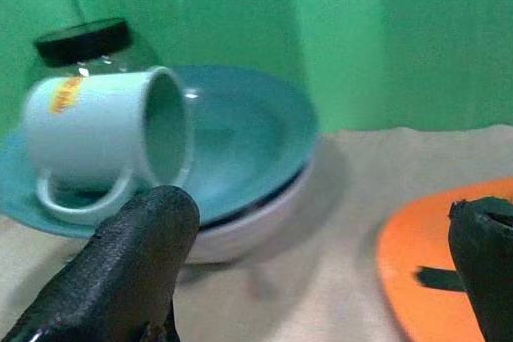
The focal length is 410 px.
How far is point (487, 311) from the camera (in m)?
0.08
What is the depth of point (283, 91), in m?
0.33
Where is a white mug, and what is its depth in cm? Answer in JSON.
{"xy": [112, 134], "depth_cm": 22.6}
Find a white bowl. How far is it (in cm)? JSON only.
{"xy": [223, 242], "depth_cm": 24.6}
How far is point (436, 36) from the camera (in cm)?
36.1
